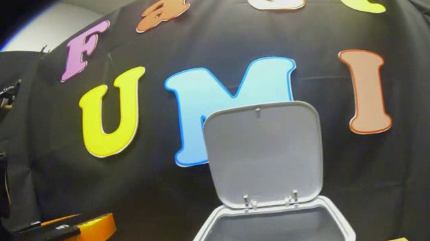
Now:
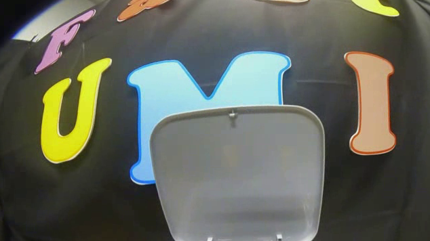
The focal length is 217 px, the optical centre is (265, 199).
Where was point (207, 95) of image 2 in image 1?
[233, 94]
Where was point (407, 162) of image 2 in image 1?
[405, 139]
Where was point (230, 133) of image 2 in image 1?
[257, 123]
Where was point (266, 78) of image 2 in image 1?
[277, 79]
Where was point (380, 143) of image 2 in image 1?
[376, 123]
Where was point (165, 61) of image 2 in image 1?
[195, 69]
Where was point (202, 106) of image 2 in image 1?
[232, 104]
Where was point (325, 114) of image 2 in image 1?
[328, 103]
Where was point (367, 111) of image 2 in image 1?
[362, 98]
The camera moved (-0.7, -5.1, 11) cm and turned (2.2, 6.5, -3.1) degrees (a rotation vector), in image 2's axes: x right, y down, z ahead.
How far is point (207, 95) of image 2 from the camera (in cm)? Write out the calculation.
Match in image 1: (233, 94)
Lens distortion: too large to triangulate
Estimated depth ≈ 36.4 cm
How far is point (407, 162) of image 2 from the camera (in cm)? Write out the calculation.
Match in image 1: (405, 139)
Lens distortion: too large to triangulate
Estimated depth ≈ 45.9 cm
